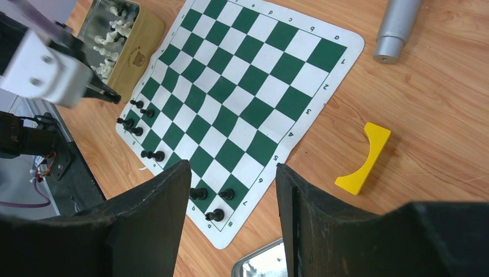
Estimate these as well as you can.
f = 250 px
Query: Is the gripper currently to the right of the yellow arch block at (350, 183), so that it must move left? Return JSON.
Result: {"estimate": false}
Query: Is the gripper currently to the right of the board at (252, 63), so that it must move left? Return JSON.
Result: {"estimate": false}
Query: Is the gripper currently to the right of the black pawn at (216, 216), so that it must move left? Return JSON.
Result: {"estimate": true}
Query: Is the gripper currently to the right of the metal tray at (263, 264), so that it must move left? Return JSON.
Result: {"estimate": false}
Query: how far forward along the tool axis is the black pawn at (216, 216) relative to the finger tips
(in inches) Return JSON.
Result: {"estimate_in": 2.1}
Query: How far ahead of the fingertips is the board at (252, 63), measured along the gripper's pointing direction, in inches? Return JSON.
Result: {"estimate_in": 9.4}
